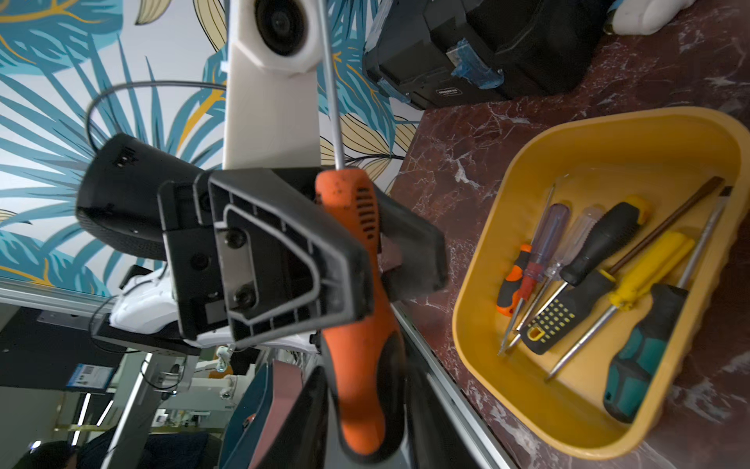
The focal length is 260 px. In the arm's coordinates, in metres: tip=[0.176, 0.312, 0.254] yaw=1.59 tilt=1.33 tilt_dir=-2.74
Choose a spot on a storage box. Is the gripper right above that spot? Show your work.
Storage box: pixel (466, 324)
Going straight down, the gripper lands at: (628, 418)
Gap right in the image ≈ -0.100 m
Gap up in the image ≈ 0.087 m
Image right, in the arm's axes = (cos(yaw), sin(yaw)) = (cos(1.59), sin(1.59)) = (-0.019, 1.000)
Image up, in the arm's axes = (-sin(yaw), cos(yaw)) = (-1.000, -0.019)
Move = gap right × image right + gap up × image up = -0.100 × (-0.019, 1.000) + 0.087 × (-1.000, -0.019) = (-0.085, -0.102) m
Goal = tip + move = (0.176, 0.312) + (-0.085, -0.102) = (0.091, 0.210) m
Distance to move = √((-0.085)² + (-0.102)²) = 0.133 m
Lined up (within 0.02 m)? 0.133 ≥ 0.02, so no
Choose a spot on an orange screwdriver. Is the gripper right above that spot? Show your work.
Orange screwdriver: pixel (365, 365)
Going straight down, the gripper lands at: (628, 418)
Gap right in the image ≈ 0.024 m, after correcting for the viewing angle (in raw pixels, the point is left of the landing spot)
Gap up in the image ≈ -0.002 m
Image right, in the arm's axes = (cos(yaw), sin(yaw)) = (cos(1.59), sin(1.59)) = (-0.019, 1.000)
Image up, in the arm's axes = (-sin(yaw), cos(yaw)) = (-1.000, -0.019)
Move = gap right × image right + gap up × image up = 0.024 × (-0.019, 1.000) + (-0.002) × (-1.000, -0.019) = (0.002, 0.024) m
Goal = tip + move = (0.176, 0.312) + (0.002, 0.024) = (0.178, 0.336) m
Distance to move = √(0.002² + 0.024²) = 0.024 m
Lined up (within 0.02 m)? 0.024 ≥ 0.02, so no
